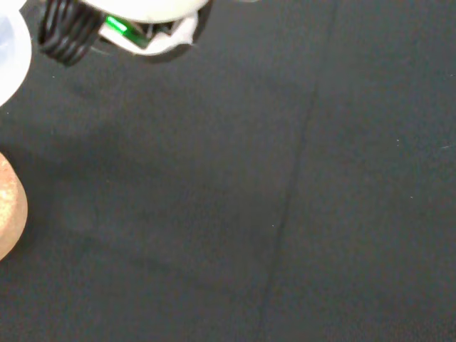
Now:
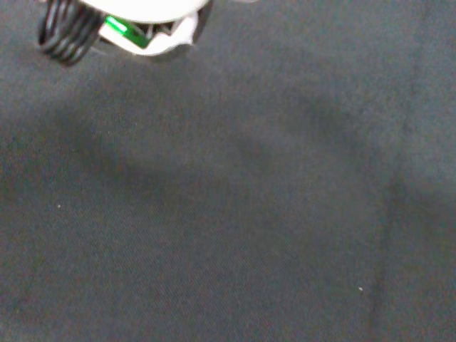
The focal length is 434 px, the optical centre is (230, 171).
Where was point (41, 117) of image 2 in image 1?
[91, 127]
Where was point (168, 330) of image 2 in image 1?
[172, 247]
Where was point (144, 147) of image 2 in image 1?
[154, 146]
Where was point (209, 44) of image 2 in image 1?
[190, 83]
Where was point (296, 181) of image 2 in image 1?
[242, 167]
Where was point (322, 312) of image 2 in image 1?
[255, 238]
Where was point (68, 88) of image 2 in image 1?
[105, 109]
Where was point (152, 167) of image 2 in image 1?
[159, 158]
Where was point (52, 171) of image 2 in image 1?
[101, 160]
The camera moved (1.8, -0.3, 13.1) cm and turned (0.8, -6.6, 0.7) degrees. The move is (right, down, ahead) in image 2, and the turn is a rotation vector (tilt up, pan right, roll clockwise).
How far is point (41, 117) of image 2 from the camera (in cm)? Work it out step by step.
Match in image 1: (91, 127)
Lens distortion: small
Without the rotation = (91, 127) rotated by (-0.8, 6.6, -0.7) degrees = (144, 136)
Shift in x = 144 − 41 = 103 px
Pixels from centre = 144 − 230 = -86 px
Depth = (focal length × move right − pixels from centre × move ahead) ÷ shift = (434 × 1.8 − (-86) × 13.1) ÷ 103 = (781.2 − (-1126.6)) ÷ 103 = 1907.8 ÷ 103 = 18.5 cm
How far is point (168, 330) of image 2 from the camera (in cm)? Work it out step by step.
Match in image 1: (172, 247)
Lens distortion: small
Without the rotation = (172, 247) rotated by (-0.8, 6.6, -0.7) degrees = (223, 253)
Shift in y = 253 − 330 = -77 px
Pixels from centre = 253 − 171 = 82 px
Depth = (focal length × move down − pixels from centre × move ahead) ÷ shift = (434 × (-0.3) − 82 × 13.1) ÷ (-77) = (-130.2 − 1074.2) ÷ (-77) = -1204.4 ÷ (-77) = 15.6 cm
